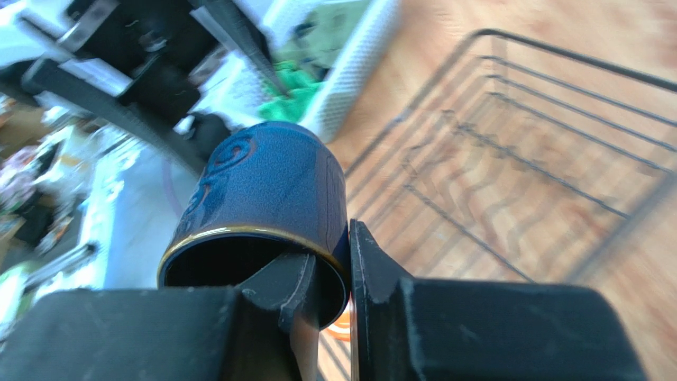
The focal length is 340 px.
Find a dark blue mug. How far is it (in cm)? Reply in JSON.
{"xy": [266, 204], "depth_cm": 10.1}
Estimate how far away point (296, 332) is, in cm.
6.4
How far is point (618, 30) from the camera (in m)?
0.436
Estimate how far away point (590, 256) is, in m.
0.356
